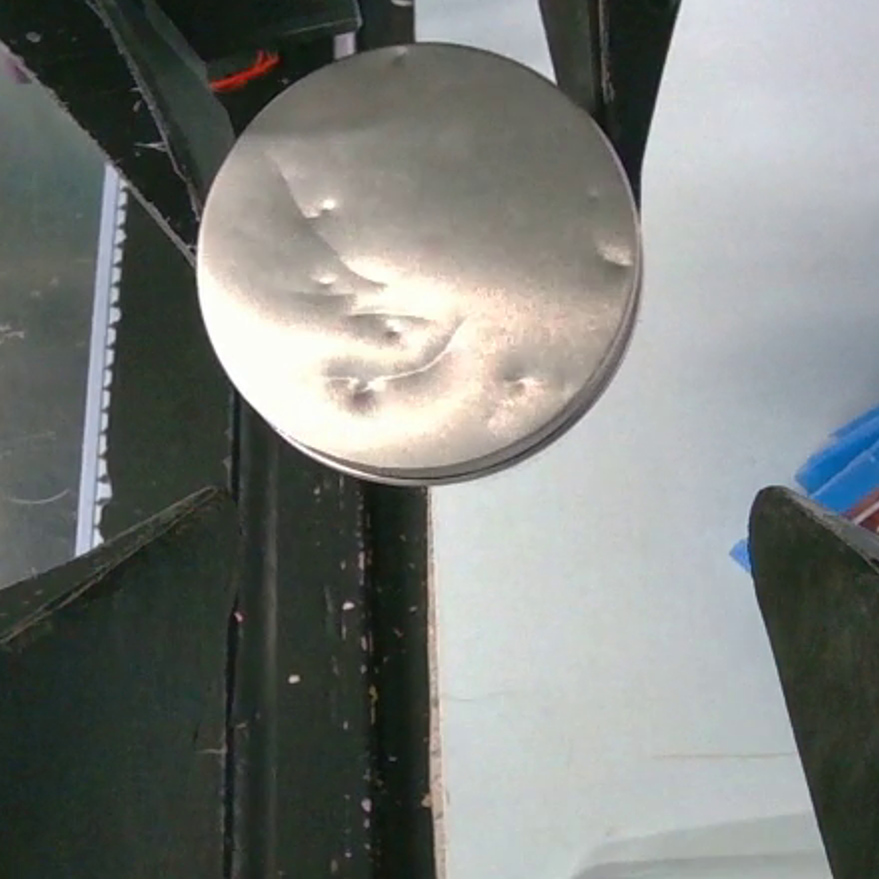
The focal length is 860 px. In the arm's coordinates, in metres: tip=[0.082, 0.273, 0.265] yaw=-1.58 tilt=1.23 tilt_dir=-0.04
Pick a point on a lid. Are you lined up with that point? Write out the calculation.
Lid: pixel (420, 260)
Going straight down, the gripper lands at: (455, 634)
Offset right in the picture ≈ -0.013 m
Offset up in the picture ≈ 0.042 m
Picture right, in the arm's axes = (cos(yaw), sin(yaw)) = (cos(-1.58), sin(-1.58)) = (-0.009, -1.000)
Picture up, in the arm's axes = (-sin(yaw), cos(yaw)) = (1.000, -0.009)
Move = offset right * picture right + offset up * picture up = -0.013 * (-0.009, -1.000) + 0.042 * (1.000, -0.009) = (0.042, 0.013) m
Goal = tip + move = (0.082, 0.273) + (0.042, 0.013) = (0.124, 0.286) m
Length of the move = sqrt(0.042^2 + 0.013^2) = 0.044 m
Lined up (within 0.02 m)? 0.044 >= 0.02, so no
